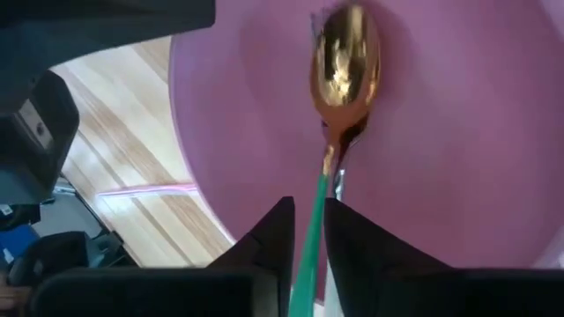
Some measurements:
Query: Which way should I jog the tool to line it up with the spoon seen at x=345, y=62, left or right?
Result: Right.
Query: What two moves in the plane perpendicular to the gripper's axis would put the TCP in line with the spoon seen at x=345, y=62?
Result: Right 17mm, up 51mm.
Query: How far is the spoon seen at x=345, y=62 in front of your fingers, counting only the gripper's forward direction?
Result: Approximately 35mm.
